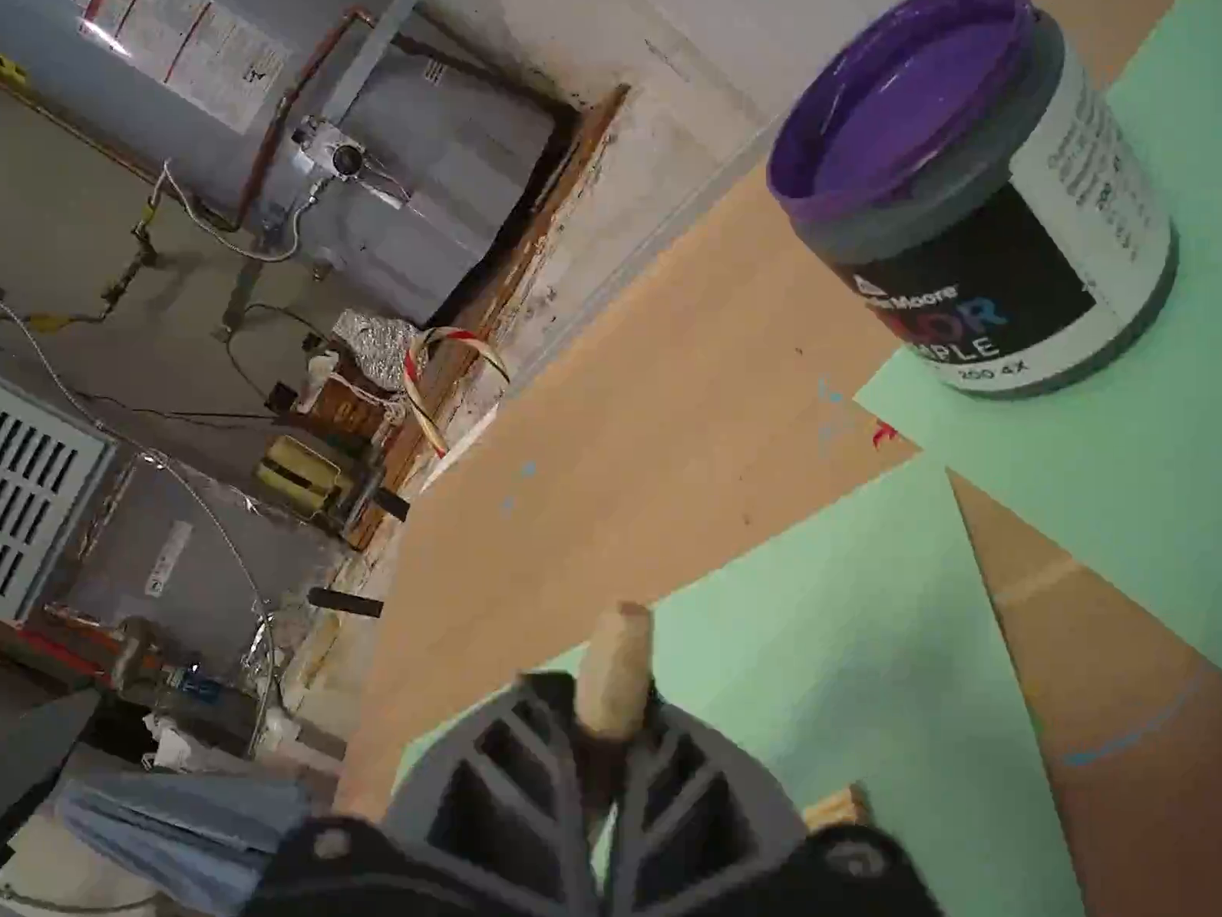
<question>Width across the paint jar at 955,166, please. A rough figure will do.</question>
<answer>65 mm</answer>
<question>How far away from the viewer does the paint jar at 955,166 sit? A rough figure will do.</question>
<answer>136 mm</answer>
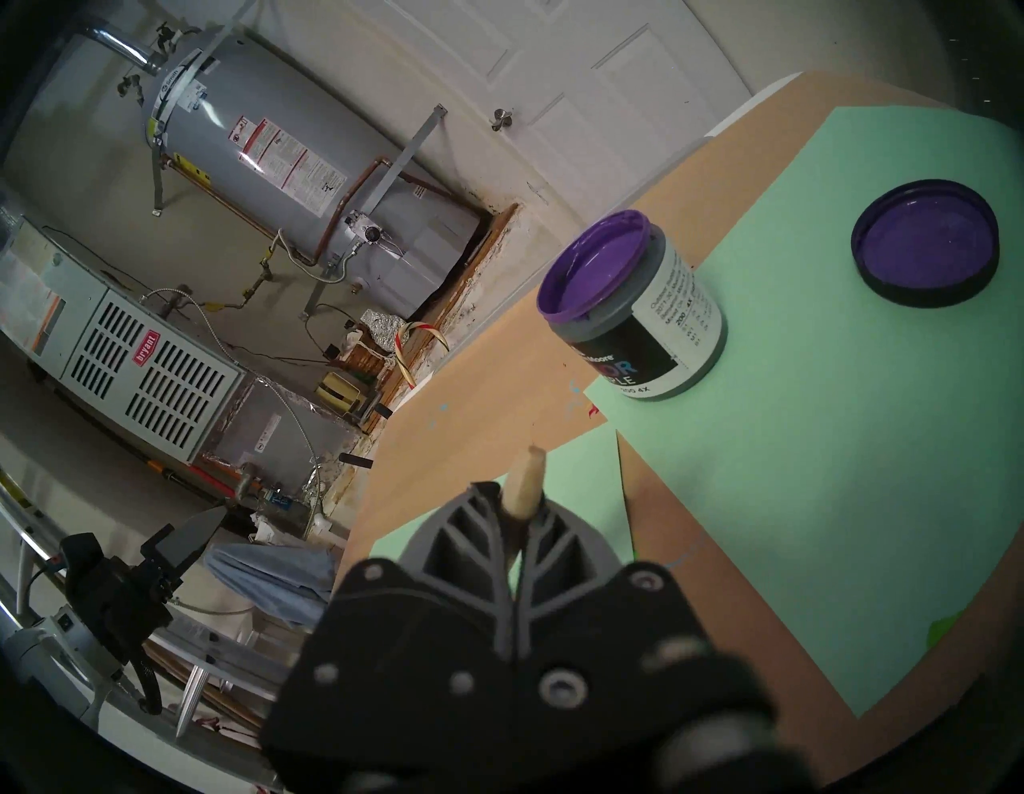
<question>How far away from the viewer does the paint jar at 620,296 sit? A rough figure will do.</question>
<answer>166 mm</answer>
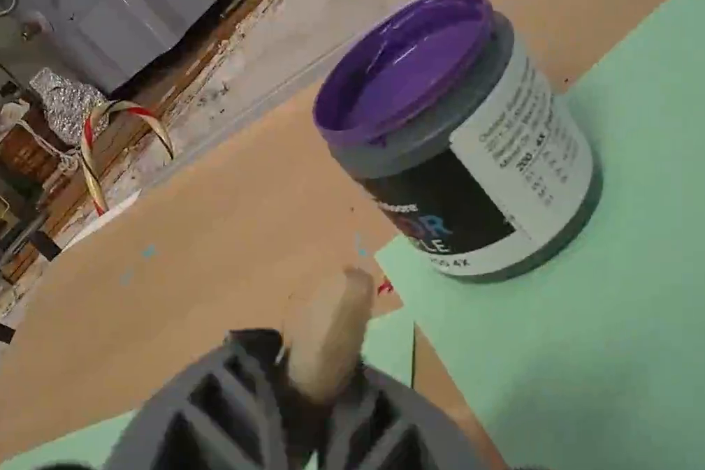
<question>How far away from the viewer does the paint jar at 435,109 sit? A rough figure will do.</question>
<answer>194 mm</answer>
